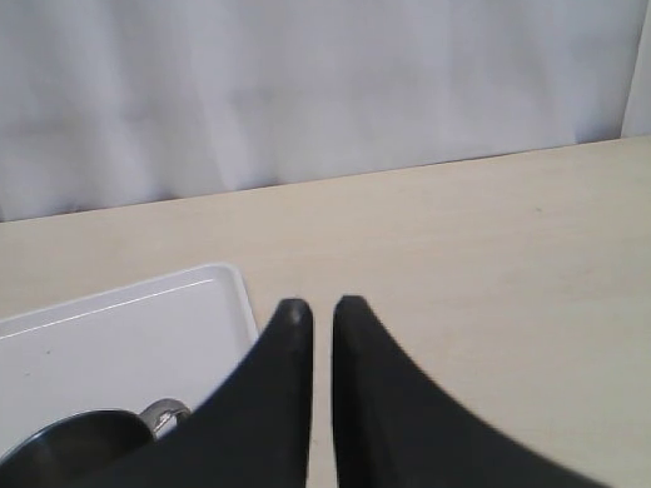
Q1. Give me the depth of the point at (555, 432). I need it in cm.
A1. 37.3

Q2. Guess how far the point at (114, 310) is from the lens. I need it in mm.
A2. 537

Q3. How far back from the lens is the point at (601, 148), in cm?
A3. 69.6

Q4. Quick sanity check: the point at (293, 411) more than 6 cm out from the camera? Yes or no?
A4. yes

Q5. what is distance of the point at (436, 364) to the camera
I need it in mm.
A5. 433

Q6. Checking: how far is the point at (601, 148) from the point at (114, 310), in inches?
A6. 21.3

